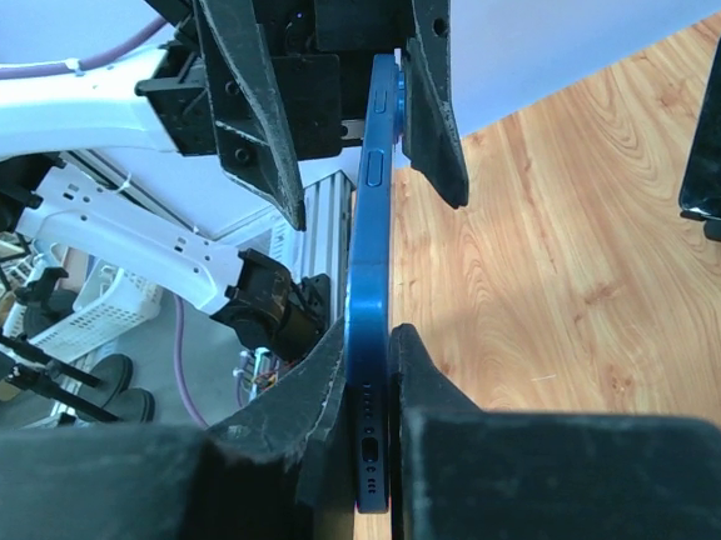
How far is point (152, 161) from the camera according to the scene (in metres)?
0.85

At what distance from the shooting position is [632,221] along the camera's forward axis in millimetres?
517

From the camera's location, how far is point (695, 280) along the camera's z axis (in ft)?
1.47

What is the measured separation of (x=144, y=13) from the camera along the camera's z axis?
665 millimetres

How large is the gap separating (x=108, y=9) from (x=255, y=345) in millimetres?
443

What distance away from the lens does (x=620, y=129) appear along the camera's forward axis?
59.1 cm

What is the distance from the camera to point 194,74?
1.151ft

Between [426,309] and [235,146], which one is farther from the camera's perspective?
[426,309]

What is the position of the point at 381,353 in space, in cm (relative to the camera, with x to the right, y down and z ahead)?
(0.4, 1.5, 9.7)

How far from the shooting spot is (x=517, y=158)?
2.169 feet

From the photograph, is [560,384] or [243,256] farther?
[243,256]

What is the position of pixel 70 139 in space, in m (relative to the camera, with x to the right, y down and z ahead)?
(-0.209, -0.095, 0.402)

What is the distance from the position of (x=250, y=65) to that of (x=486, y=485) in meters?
0.20

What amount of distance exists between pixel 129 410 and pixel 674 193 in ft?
2.47

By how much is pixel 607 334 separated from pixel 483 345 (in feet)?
0.40

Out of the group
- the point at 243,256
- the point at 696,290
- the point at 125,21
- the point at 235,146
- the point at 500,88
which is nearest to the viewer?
the point at 235,146

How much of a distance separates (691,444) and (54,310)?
1.02 meters

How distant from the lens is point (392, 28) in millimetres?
246

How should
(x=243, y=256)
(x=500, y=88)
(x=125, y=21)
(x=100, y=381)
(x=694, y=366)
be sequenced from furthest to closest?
(x=100, y=381) → (x=500, y=88) → (x=125, y=21) → (x=243, y=256) → (x=694, y=366)

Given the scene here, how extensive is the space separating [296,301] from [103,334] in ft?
1.42

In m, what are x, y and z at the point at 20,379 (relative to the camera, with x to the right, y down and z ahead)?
(-0.417, 0.135, 0.691)

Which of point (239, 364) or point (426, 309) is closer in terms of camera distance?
point (426, 309)

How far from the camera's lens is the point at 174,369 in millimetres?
819
